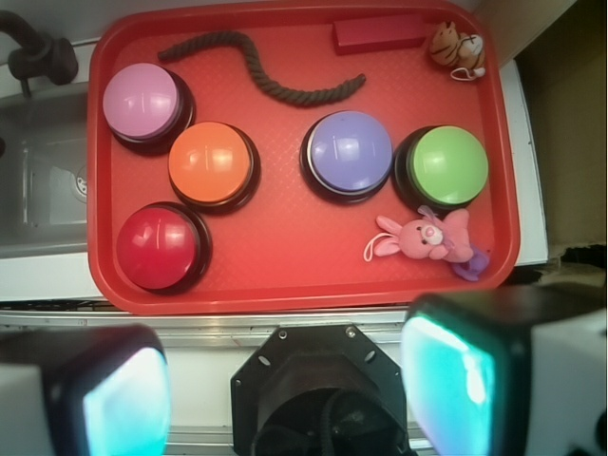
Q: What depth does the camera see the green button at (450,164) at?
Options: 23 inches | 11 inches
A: 11 inches
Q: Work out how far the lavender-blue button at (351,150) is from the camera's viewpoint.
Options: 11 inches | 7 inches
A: 11 inches
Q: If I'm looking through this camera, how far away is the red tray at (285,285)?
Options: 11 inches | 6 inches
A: 11 inches
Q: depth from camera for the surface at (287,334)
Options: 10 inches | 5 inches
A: 10 inches
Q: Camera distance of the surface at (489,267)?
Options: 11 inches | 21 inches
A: 11 inches
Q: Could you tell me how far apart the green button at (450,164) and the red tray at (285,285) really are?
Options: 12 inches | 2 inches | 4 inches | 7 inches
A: 7 inches
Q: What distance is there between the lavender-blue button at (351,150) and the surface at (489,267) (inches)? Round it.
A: 7 inches
